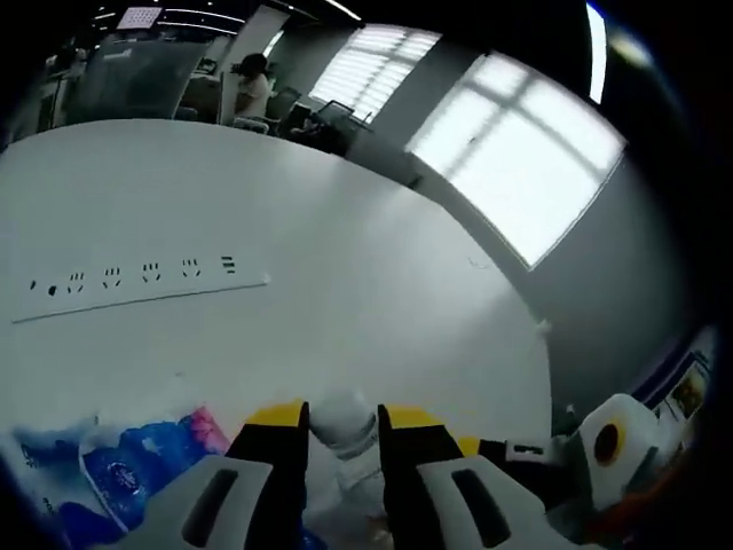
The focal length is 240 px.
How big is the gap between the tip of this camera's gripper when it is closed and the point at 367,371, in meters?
0.133

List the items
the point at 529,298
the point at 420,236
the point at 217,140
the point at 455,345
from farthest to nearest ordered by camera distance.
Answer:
the point at 529,298, the point at 420,236, the point at 217,140, the point at 455,345

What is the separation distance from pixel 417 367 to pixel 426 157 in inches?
104.85

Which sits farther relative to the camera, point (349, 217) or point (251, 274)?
point (349, 217)

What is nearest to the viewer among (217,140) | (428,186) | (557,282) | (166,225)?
(166,225)

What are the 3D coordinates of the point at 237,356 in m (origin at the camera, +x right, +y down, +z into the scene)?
(-0.098, 0.056, 0.185)

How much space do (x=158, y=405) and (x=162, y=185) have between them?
1.006 ft

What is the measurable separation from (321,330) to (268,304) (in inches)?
2.45

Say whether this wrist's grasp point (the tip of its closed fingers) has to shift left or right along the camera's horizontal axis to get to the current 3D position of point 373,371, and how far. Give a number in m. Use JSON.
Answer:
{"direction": "right", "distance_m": 0.024}

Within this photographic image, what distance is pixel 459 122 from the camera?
1.982 meters

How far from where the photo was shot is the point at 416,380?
28.1cm

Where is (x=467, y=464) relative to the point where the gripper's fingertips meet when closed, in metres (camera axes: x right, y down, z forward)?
(0.035, -0.001, -0.074)

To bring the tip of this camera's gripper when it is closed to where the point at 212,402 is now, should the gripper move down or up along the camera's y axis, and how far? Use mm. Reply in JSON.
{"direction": "down", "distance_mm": 34}

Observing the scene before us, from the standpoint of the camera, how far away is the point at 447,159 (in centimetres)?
216.8

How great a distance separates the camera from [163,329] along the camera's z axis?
156mm

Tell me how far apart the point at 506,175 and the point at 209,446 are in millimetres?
2515

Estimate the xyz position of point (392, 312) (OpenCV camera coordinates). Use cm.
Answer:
(5.5, 3.1, 34.8)

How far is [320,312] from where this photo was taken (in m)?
0.273

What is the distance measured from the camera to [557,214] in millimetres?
1456

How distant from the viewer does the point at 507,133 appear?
5.400 feet

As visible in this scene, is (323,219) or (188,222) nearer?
(188,222)

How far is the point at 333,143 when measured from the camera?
2.138 metres

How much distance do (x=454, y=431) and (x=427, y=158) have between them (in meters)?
2.720

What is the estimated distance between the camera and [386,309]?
34.7cm

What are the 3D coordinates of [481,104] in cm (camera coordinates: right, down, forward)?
(135.7, -197.6, 175.6)

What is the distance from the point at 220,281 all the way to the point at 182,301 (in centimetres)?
4.9

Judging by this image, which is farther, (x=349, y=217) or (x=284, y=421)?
(x=349, y=217)
